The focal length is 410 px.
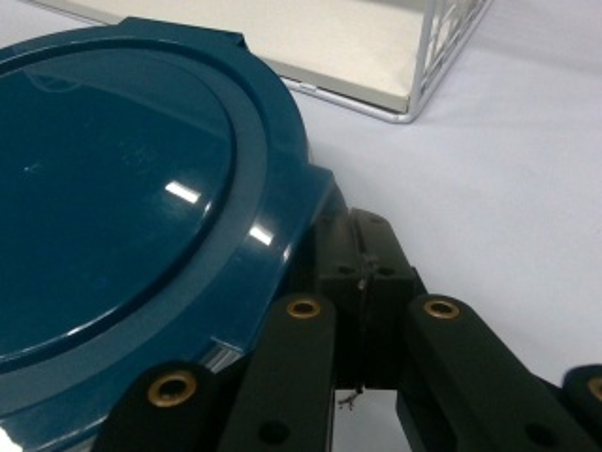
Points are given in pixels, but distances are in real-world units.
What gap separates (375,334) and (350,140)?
0.468 feet

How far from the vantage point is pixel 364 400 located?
134mm

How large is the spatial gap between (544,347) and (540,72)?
0.159m

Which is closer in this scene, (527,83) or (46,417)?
(46,417)

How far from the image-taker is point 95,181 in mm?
105

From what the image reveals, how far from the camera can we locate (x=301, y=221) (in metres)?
0.093

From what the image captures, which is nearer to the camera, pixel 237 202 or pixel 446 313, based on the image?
pixel 446 313

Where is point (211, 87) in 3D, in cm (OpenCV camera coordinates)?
(-3.1, -4.8, 14.1)

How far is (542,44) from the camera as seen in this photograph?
0.236 metres

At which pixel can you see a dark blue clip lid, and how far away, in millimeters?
(79, 215), 99 millimeters

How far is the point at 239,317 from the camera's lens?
3.24 inches

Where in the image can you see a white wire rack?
(435, 64)

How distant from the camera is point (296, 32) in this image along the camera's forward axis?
238 mm

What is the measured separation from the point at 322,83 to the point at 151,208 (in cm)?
14.6

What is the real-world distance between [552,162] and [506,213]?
0.039 meters

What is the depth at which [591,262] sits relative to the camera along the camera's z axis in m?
0.156

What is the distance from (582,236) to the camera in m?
0.163

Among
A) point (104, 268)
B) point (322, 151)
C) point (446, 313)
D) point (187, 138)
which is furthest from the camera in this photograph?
point (322, 151)

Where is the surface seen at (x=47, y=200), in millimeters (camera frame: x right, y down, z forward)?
(-64, -6, 103)
